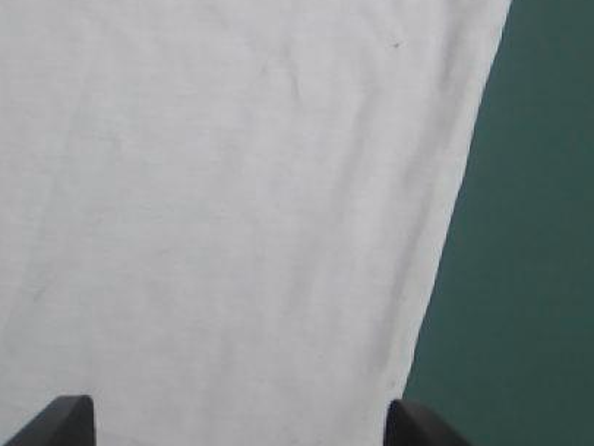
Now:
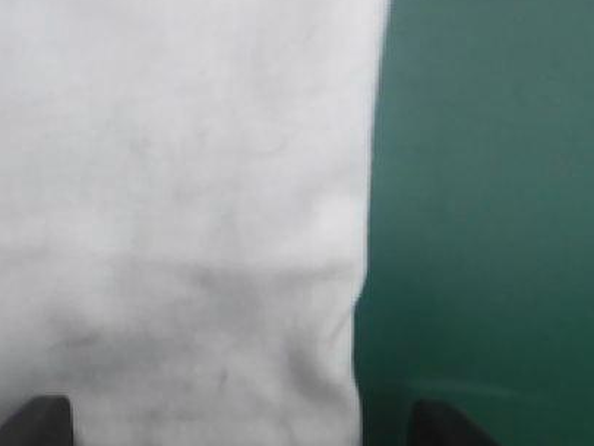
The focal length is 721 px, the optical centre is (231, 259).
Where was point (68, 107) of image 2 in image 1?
[274, 425]
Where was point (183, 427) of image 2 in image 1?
out of view
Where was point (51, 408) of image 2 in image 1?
on the gripper
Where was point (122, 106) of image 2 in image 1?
[293, 428]
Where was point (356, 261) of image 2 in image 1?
out of view
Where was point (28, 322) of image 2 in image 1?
out of view
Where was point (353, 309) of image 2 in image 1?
out of view
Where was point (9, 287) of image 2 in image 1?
out of view
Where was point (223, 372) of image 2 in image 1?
out of view
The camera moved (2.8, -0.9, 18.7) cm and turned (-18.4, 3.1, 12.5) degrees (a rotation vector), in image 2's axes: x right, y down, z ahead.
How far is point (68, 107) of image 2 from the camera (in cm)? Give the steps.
Match in image 1: (274, 425)
Lens distortion: small
With the camera's turn undone = (274, 425) rotated by (18.4, -3.1, -12.5) degrees = (244, 183)
Parallax in x = 244 - 68 = 176 px
Pixels from centre = 244 - 231 = 13 px
Depth = (focal length × move right - pixels from centre × move ahead) / parallax = (721 × 2.8 - 13 × 18.7) / 176 = (2018.8 - 243.1) / 176 = 1775.7 / 176 = 10.1 cm
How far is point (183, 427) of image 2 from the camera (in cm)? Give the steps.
Match in image 1: out of view, so can't triangulate
Estimated depth ≈ 11.9 cm
